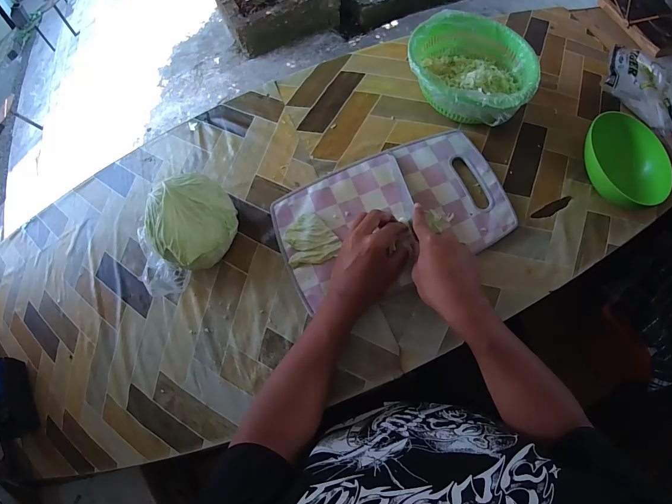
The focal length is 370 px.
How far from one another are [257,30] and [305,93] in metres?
1.692

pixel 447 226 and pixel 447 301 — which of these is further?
pixel 447 226

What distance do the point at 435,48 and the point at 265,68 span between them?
179.6cm

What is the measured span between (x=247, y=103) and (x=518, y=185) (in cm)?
54.2

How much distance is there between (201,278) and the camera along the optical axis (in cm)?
57.9

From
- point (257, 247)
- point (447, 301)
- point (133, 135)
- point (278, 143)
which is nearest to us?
point (447, 301)

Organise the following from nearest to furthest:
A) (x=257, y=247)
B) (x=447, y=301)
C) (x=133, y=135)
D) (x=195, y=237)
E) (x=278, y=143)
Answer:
(x=447, y=301) → (x=195, y=237) → (x=257, y=247) → (x=278, y=143) → (x=133, y=135)

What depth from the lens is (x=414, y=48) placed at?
532 millimetres

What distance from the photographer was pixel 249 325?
1.793 feet

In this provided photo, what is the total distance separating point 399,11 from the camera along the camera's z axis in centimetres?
213.5

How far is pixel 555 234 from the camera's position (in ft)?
1.740

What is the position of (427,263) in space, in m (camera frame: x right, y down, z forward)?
(0.114, 0.016, 0.452)

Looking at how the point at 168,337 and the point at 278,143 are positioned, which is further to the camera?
the point at 278,143

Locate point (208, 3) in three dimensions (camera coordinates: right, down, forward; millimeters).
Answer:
(-1146, -2046, 2449)

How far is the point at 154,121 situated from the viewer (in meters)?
2.089

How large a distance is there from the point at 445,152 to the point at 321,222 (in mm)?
237

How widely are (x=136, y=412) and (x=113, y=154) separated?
2.174 meters

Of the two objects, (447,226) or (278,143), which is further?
(278,143)

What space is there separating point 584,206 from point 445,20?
1.387 feet

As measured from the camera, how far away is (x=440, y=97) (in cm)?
51.6

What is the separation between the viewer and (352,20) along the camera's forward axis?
2260 mm

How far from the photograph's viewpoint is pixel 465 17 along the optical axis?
1.776ft

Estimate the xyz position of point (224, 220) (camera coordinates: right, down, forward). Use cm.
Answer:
(-16.9, -4.5, 53.8)
